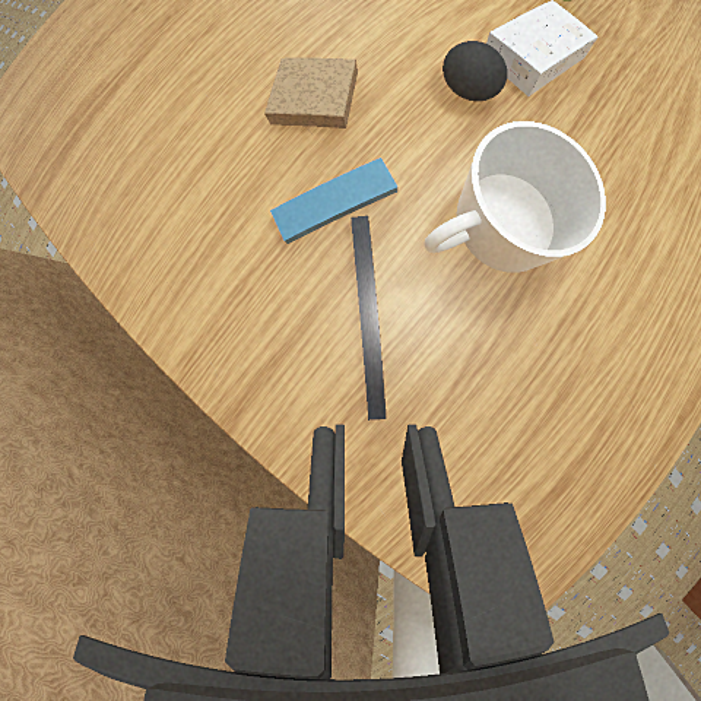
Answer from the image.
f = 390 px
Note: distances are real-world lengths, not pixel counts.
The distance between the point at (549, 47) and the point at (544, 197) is 150 mm.
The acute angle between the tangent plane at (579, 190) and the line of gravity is 2°.
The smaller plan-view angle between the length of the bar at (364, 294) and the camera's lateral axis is 85°.
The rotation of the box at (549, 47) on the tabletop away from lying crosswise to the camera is 41°.
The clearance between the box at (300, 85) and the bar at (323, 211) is 45 mm.
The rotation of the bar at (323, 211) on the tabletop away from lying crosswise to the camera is 25°.
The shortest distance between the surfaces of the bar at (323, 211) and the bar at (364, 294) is 7 mm.
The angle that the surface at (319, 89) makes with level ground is 0°.
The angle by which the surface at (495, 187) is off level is 0°.
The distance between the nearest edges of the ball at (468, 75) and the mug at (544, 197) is 60 mm.
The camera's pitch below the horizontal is 84°.
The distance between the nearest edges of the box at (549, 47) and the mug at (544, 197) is 89 mm.
